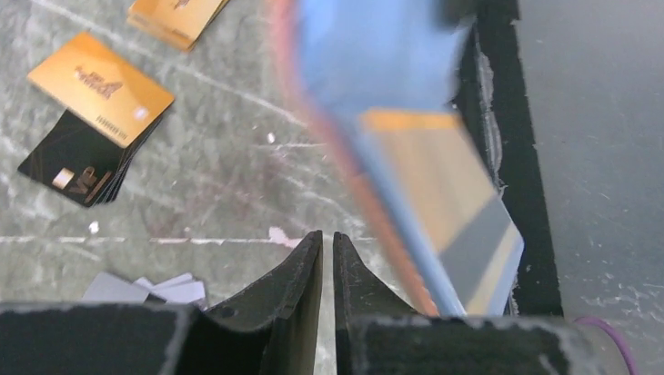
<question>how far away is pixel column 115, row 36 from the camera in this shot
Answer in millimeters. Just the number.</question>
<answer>316</answer>
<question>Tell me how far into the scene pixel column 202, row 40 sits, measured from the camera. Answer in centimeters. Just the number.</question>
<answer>33.3</answer>
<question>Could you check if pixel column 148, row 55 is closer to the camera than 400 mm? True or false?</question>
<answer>true</answer>
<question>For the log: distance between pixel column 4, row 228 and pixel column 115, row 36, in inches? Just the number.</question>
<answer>6.4</answer>
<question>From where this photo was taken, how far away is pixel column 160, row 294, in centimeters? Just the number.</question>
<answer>27.0</answer>
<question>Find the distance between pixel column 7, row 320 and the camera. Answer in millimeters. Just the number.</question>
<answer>33</answer>
